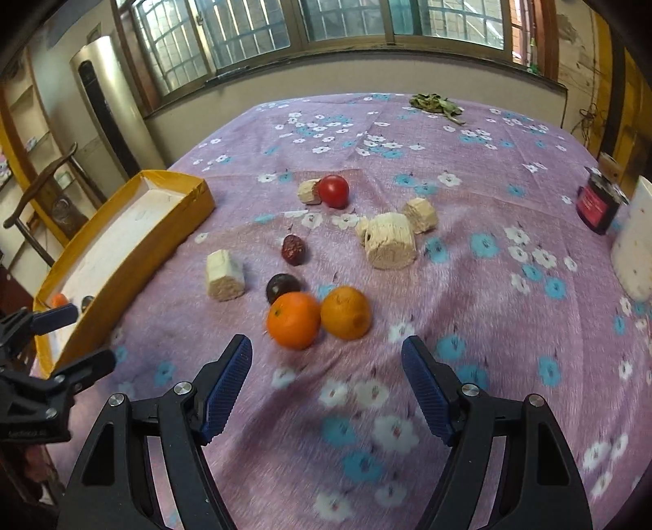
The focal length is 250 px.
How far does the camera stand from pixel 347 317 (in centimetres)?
13.6

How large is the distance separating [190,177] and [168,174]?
0.229 ft

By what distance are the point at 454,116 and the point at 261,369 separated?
507 millimetres

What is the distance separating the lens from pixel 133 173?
133.9 cm

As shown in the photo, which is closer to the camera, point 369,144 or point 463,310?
point 463,310

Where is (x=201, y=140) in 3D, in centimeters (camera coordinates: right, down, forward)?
(-87.1, -93.5, 145.0)

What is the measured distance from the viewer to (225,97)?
1157 millimetres

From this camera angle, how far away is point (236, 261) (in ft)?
0.632

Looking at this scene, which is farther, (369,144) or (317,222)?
(369,144)

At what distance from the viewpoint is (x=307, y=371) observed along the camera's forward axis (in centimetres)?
14.2

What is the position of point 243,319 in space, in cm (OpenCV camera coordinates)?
(-5.9, 3.5, 17.6)

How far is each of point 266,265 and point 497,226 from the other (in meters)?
0.208

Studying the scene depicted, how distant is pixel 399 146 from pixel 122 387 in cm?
41.6

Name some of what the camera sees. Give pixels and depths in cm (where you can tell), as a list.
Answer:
- dark plum (281, 288): 16.5 cm
- red date (294, 250): 18.9 cm
- wooden chair (45, 184)
- red tomato (333, 191): 21.6 cm

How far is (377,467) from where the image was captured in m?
0.102

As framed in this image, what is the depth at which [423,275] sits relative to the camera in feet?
0.551

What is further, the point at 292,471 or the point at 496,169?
the point at 496,169

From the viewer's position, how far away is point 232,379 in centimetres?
8.9
